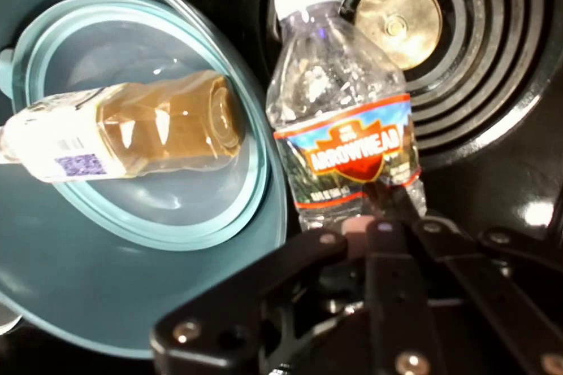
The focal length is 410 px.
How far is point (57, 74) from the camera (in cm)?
33.3
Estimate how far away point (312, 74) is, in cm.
17.7
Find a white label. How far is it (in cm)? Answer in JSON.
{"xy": [60, 148], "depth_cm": 28.6}
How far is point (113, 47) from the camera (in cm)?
32.8
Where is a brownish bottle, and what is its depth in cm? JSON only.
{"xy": [128, 130], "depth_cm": 27.2}
